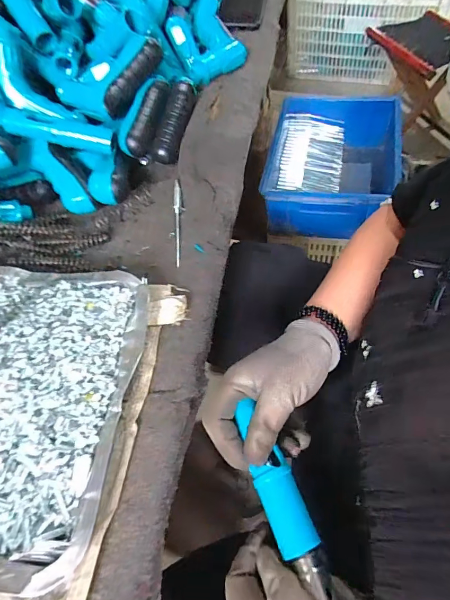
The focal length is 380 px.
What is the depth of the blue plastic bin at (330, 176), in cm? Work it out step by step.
Edge pixels: (330, 97), (331, 239)
Actual span ~ 31.7 cm
Span in pixels = sqrt((331 - 330)**2 + (239 - 97)**2) = 142 px
Depth = focal length * actual span / span in pixels = 380 * 31.7 / 142 = 84.8 cm
